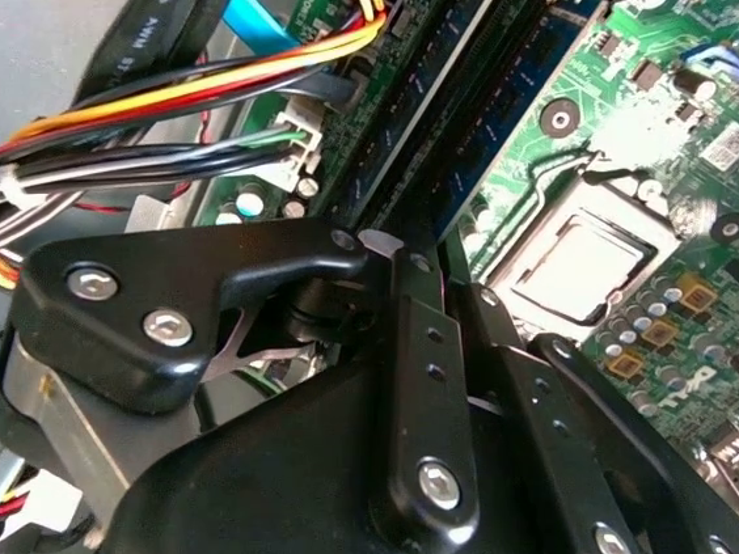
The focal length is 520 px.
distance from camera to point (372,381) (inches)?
Around 3.5 inches.
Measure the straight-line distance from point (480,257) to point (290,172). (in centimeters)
The distance is about 7.4 centimeters.
